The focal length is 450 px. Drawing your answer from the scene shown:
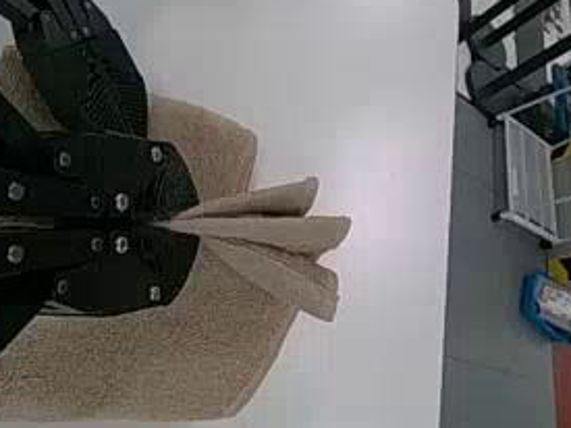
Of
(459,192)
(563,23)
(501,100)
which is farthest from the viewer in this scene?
(563,23)

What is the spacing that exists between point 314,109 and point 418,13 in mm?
259

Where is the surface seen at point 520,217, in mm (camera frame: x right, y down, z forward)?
(1056, 13, 1904)

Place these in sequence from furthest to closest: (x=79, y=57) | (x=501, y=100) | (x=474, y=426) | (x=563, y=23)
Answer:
(x=563, y=23), (x=501, y=100), (x=474, y=426), (x=79, y=57)

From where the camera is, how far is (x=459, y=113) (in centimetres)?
199.6

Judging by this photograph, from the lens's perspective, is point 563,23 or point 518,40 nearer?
point 518,40

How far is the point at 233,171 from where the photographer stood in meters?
0.35

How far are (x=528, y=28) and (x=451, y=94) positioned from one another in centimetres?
262.8

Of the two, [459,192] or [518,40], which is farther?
[518,40]

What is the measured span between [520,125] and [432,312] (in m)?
2.02

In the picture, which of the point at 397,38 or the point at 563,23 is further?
the point at 563,23

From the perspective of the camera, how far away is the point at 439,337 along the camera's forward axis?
0.44m

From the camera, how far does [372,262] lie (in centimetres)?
43.2

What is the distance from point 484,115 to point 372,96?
1.87m

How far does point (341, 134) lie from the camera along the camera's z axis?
457 mm

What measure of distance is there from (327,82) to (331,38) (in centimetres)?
5.8

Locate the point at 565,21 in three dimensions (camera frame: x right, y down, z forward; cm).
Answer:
(200.7, -138.9, 298.6)

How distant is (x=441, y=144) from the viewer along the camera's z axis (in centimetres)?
53.2

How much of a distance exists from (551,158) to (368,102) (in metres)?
2.15

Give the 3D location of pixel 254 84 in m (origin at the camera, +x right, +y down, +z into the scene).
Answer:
(-0.027, -0.118, 0.421)

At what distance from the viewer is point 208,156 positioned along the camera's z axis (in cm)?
34.3

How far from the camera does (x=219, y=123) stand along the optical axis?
1.147 ft

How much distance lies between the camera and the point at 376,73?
1.669 ft
